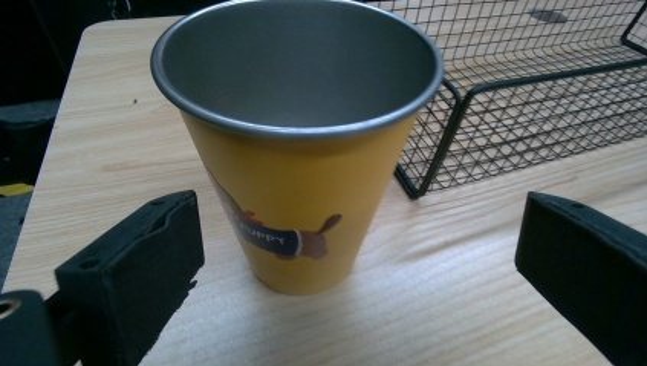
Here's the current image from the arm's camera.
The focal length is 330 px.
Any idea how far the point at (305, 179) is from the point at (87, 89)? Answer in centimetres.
about 27.1 cm
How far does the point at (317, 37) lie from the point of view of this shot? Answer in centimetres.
about 13.3 cm
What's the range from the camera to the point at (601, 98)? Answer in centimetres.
about 30.0 cm
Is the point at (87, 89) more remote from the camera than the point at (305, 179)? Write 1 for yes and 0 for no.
1
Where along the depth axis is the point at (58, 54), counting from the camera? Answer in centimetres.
about 99.1 cm
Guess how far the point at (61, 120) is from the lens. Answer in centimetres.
about 24.3 cm
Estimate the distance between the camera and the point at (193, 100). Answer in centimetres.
about 11.1 cm
